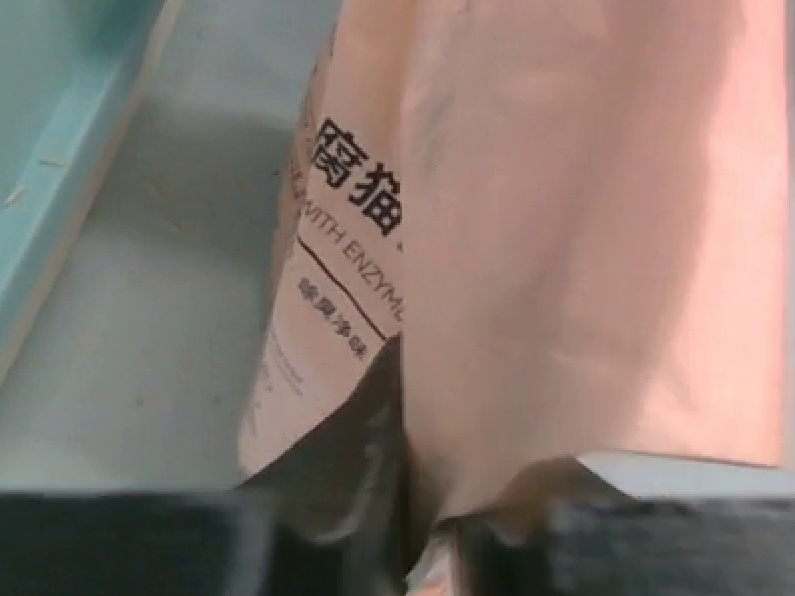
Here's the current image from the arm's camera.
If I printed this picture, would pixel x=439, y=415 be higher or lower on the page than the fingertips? Pixel x=439, y=415 is lower in the picture.
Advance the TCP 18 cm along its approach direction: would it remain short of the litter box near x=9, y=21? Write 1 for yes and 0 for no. 0
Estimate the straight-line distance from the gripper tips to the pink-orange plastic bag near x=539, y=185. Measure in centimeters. That's about 6.2 cm.
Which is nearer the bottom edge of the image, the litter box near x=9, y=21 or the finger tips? The finger tips are nearer the bottom of the image than the litter box near x=9, y=21.
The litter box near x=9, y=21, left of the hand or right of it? The litter box near x=9, y=21? left.
